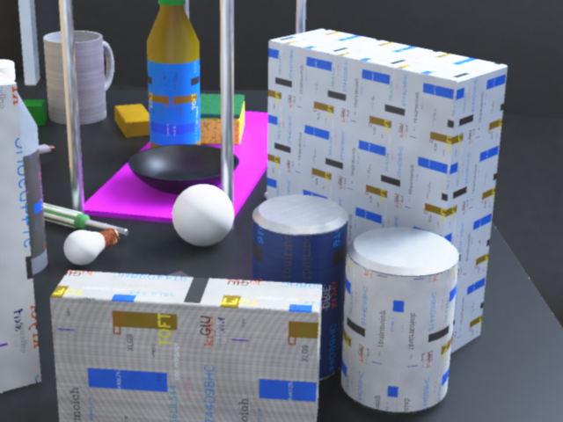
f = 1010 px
Prompt: Based on this photo, what's the distance between the bottle @ (173, 77) and the box @ (185, 349) (centimetres)? Round it. Leave out the unit.
Response: 54

Prompt: What's the distance from my viewpoint to the bowl @ (179, 166) (centimetres)? Round it. Leave out the unit.
Response: 110

Prompt: Depth estimate for the ball @ (202, 214), please. Give it in centimetres. Round it. Leave out the unit.
Response: 91

Prompt: At what distance from the camera does the bottle @ (173, 77) appear (centimetres)? Round it. Leave out the unit.
Response: 111

Prompt: Could you estimate how far the box @ (185, 349) is from the camera (centimetres)? Round it. Leave out the unit.
Response: 64

